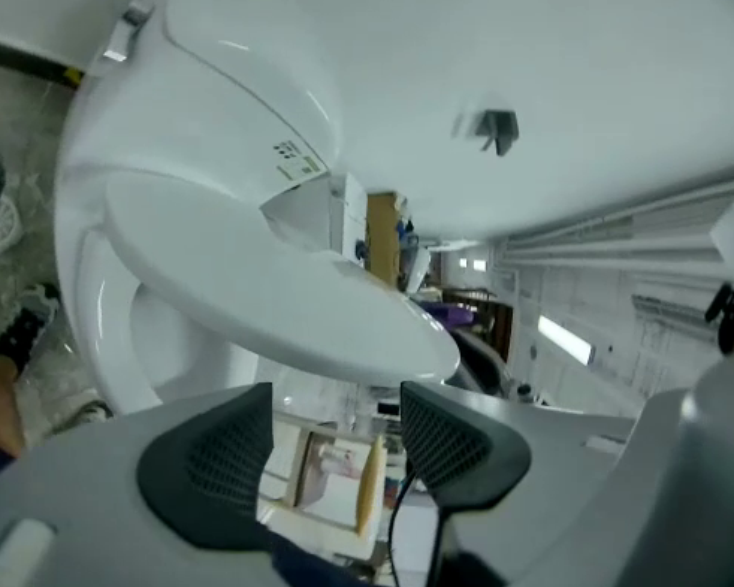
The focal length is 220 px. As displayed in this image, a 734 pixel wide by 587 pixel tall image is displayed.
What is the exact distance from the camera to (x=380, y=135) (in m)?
0.755

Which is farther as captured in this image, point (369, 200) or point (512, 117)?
point (369, 200)

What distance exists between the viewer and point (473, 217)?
2.322 meters

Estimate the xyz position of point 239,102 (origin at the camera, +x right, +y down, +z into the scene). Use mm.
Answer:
(-143, -220, 182)

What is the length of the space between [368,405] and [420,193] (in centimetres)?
356.2

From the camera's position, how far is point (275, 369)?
50.21 inches

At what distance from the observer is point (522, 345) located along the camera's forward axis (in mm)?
3766

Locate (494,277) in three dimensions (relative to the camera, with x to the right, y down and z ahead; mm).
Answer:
(2977, -345, 4979)

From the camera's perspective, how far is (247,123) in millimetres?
224

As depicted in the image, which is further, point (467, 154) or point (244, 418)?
point (467, 154)

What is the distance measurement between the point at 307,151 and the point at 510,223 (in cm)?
297.8

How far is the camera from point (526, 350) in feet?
11.833

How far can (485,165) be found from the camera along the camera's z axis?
99.1cm

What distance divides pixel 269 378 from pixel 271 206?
0.959m

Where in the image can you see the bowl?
(91, 315)

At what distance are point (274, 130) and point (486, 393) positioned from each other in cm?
44.8

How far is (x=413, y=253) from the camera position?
5.546 feet

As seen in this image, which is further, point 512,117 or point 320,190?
point 320,190
